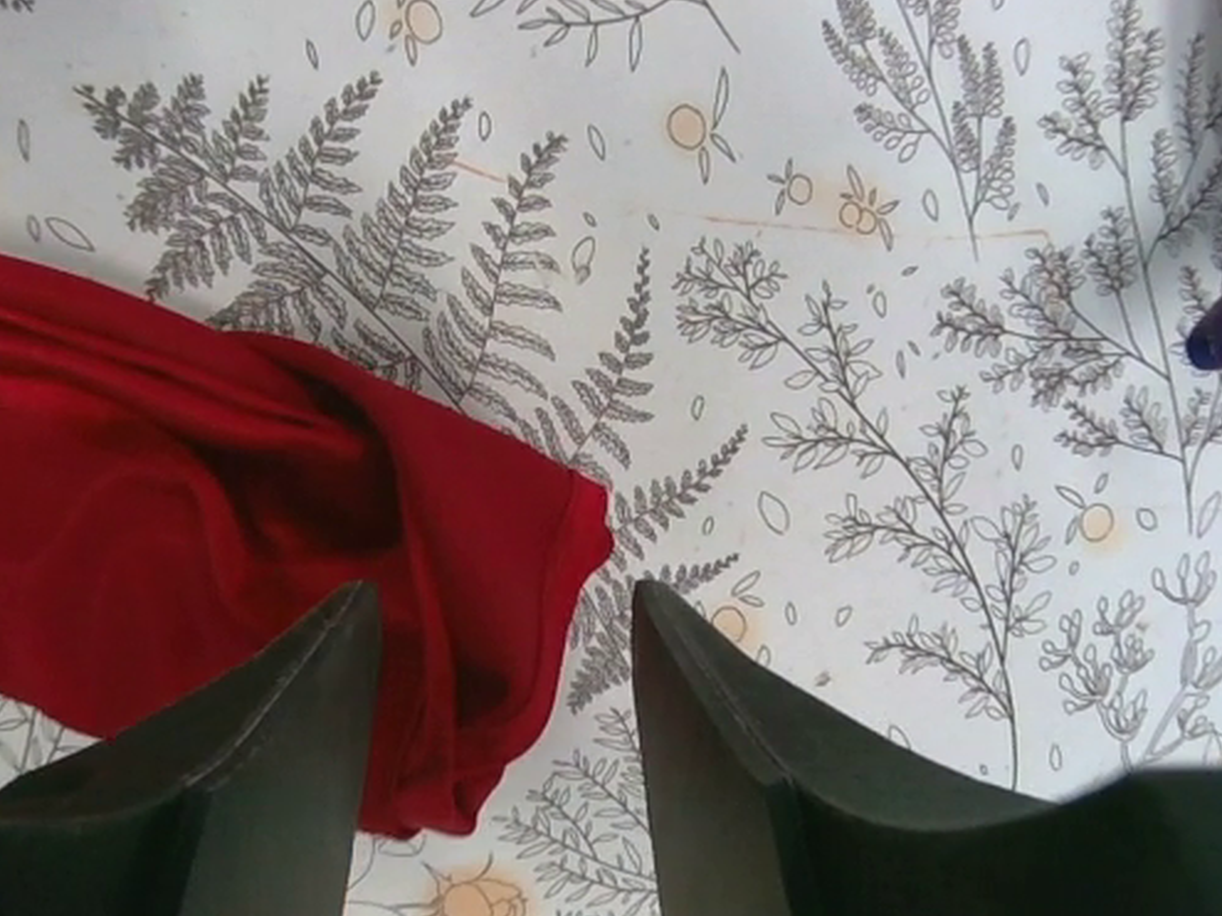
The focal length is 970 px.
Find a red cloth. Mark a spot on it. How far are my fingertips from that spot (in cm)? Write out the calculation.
Where the fingertips would meet: at (503, 604), depth ≈ 14.9 cm
Red cloth: at (13, 480), depth ≈ 17.5 cm
Forward = object depth - fingertip depth = 17.5 - 14.9 = 2.6 cm
Right of the fingertips ≈ -8.9 cm
Down from the fingertips ≈ -1.9 cm
Distance = √(forward² + right² + down²) = √(2.6² + (-8.9)² + (-1.9)²) = 9.5 cm
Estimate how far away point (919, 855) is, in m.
0.045
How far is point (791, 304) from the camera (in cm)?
20.6
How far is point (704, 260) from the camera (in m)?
0.201
